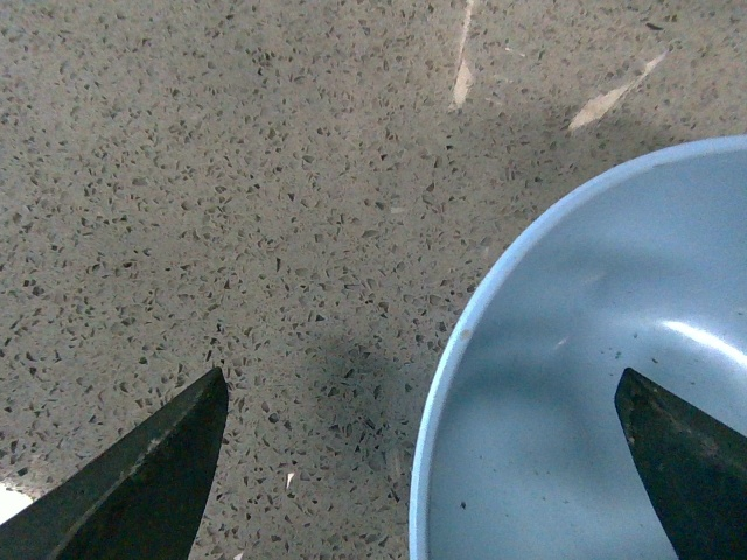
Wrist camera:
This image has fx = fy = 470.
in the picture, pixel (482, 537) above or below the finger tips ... below
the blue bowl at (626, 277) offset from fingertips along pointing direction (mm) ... 29
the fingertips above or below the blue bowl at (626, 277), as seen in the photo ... below
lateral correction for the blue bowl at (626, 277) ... right
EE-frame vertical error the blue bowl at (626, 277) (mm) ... up 11
